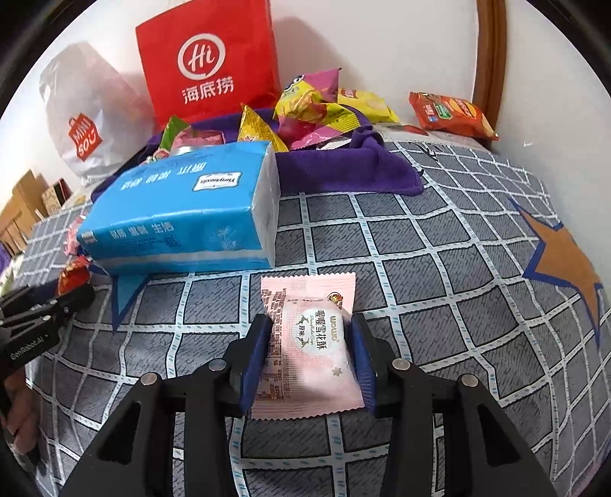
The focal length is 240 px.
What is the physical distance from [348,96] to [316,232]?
0.31m

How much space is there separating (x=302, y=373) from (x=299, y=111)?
0.729 ft

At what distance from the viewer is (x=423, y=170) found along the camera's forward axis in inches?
8.33

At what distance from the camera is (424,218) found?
172 millimetres

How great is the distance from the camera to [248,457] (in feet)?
0.24

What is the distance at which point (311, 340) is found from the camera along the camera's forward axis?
0.10 metres

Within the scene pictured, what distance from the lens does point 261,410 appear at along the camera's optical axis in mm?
88

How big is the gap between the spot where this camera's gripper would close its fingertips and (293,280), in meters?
0.03

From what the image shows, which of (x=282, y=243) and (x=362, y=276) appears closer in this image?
(x=362, y=276)

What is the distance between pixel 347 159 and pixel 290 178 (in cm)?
5.0

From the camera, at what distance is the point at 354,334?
0.333 feet

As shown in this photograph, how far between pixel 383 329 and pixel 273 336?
0.06 meters

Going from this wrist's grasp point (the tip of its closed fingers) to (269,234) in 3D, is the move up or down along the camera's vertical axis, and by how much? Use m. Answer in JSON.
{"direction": "up", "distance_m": 0.052}

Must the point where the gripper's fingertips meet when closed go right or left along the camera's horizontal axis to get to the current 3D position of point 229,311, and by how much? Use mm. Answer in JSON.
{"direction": "left", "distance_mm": 48}

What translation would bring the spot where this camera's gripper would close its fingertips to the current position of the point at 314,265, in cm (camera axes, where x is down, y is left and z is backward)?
(-3.3, -0.2, -1.9)

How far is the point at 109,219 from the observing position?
111mm

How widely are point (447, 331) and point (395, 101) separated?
485 millimetres

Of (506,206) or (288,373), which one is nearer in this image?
(288,373)

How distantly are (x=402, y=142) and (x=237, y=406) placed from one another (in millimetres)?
313

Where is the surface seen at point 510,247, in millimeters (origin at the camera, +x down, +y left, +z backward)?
(-11, -169, -145)

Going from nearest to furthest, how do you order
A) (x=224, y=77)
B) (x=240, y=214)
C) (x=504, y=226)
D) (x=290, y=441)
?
(x=290, y=441)
(x=240, y=214)
(x=504, y=226)
(x=224, y=77)

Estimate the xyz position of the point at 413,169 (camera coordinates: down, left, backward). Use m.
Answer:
(-0.085, -0.098, -0.195)

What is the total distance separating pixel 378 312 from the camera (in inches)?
4.88

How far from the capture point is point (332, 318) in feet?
0.35

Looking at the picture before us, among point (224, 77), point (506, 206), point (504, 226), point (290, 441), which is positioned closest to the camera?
point (290, 441)

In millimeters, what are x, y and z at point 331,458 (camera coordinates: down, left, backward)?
(83, -9, -73)
